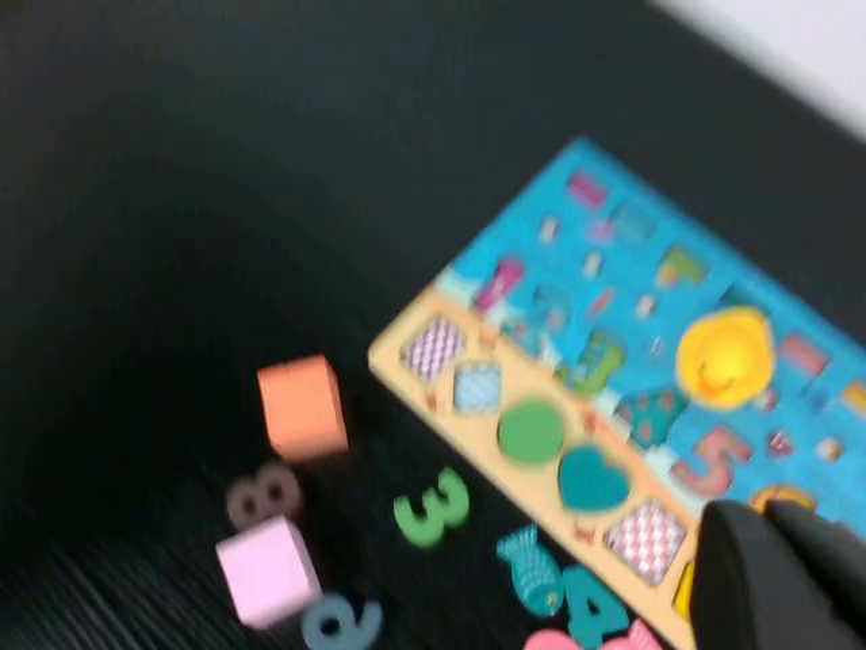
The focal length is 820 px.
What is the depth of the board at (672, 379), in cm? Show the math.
Actual size ≈ 19.8 cm
Opposite edges: (540, 526), (765, 277)
Size in the image = √((765 − 540)² + (526 − 277)²) = 336 px
Depth = focal length × actual size ÷ size in the image = 820 × 19.8 ÷ 336 = 48.3 cm
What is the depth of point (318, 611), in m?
0.420
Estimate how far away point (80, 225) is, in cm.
52.2
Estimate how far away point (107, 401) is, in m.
0.477
